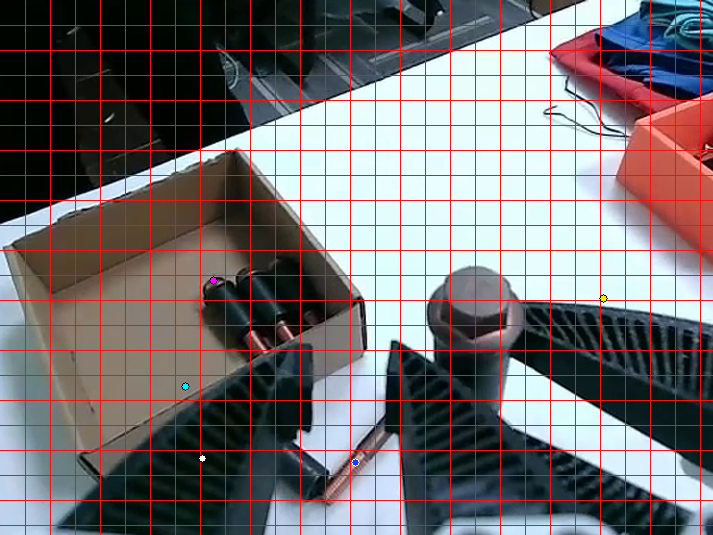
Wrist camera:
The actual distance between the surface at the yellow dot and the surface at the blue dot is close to 179 mm.
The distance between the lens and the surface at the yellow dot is 363 mm.
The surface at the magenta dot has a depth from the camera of 360 mm.
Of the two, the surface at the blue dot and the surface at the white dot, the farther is the surface at the blue dot.
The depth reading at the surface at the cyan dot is 337 mm.
